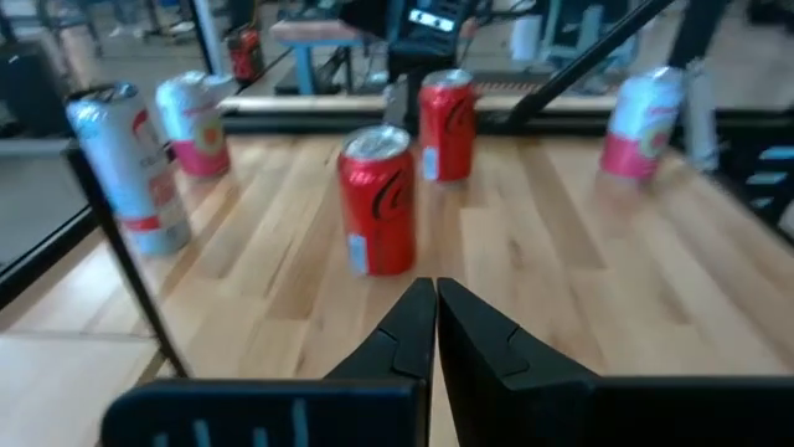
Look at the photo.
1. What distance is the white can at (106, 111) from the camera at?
0.323 metres.
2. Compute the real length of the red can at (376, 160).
0.128 metres.
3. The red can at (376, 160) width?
0.059 metres.
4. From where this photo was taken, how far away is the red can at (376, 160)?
0.300 metres.
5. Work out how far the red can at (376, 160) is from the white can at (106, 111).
0.227 metres.
